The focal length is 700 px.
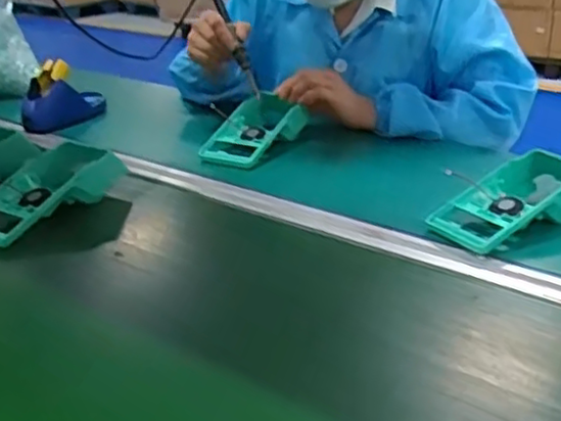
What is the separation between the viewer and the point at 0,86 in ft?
3.976

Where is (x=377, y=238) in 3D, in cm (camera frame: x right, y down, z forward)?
(9.9, 2.9, 71.3)

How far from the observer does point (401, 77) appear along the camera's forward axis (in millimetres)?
1042

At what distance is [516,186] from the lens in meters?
0.765

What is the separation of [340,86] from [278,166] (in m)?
0.163

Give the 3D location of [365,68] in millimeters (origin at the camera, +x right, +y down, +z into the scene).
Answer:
(128, -213, 1049)

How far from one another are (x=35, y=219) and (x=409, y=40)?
59.8cm

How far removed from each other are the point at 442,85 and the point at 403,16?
11.6 centimetres

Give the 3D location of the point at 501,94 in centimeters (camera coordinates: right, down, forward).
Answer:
(31.8, -16.7, 100.1)

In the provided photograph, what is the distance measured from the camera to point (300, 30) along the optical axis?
3.574 ft

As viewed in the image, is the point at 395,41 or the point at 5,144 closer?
the point at 5,144

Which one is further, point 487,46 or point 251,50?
point 251,50

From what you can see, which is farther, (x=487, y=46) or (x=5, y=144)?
(x=487, y=46)

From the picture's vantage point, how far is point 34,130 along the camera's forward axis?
1014 millimetres

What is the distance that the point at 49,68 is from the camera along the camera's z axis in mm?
1036

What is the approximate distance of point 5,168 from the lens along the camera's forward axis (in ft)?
2.883

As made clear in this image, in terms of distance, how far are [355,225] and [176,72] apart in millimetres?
495

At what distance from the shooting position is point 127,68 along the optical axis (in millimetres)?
1790

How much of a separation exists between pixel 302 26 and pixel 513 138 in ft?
1.182

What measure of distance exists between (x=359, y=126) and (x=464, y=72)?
0.592 feet

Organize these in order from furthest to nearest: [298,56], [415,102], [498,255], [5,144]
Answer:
[298,56], [415,102], [5,144], [498,255]

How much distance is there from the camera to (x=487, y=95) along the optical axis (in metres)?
1.002

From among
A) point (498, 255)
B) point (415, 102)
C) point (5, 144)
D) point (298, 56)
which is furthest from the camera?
point (298, 56)
